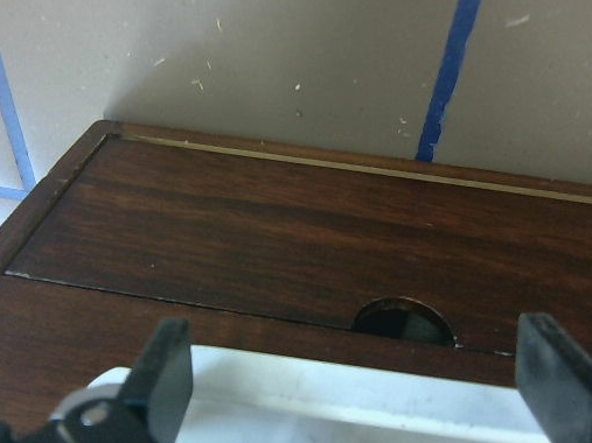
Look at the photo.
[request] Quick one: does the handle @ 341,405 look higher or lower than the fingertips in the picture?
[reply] In the picture, the handle @ 341,405 appears lower than the fingertips.
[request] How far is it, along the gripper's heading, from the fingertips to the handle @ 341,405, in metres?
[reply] 0.012 metres or so.
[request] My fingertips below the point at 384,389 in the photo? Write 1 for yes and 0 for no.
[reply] 0.
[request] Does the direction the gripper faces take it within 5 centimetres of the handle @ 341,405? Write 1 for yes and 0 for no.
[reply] 1
